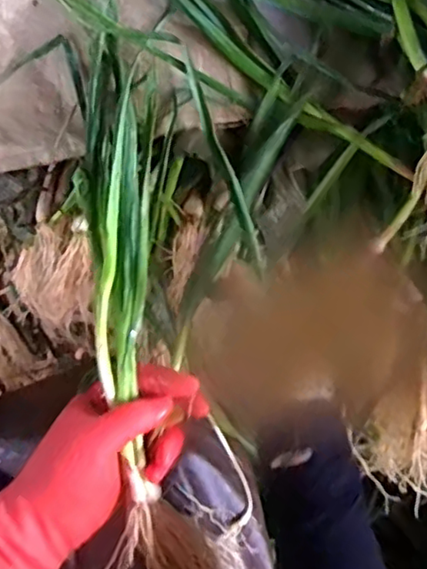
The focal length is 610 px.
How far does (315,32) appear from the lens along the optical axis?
0.533 meters

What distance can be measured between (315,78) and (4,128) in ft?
0.930

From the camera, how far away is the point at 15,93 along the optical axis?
557mm

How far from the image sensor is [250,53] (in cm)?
53.3

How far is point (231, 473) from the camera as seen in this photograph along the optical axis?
1.787 feet

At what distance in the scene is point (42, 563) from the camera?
16.12 inches

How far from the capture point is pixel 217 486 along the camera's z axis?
51.8 cm

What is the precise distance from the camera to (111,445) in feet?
1.338

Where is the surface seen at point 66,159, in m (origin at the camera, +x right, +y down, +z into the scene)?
(-0.129, -0.112, 0.534)

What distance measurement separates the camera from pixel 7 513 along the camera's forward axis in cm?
40.6

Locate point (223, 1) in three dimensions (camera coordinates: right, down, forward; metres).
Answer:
(0.010, -0.269, 0.543)

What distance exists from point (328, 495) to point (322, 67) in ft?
1.135

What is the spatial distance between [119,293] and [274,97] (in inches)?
8.66

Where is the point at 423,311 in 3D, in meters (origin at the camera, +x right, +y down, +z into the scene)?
(0.172, 0.020, 0.491)

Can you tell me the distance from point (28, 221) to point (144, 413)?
8.25 inches

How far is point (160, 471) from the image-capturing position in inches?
16.91
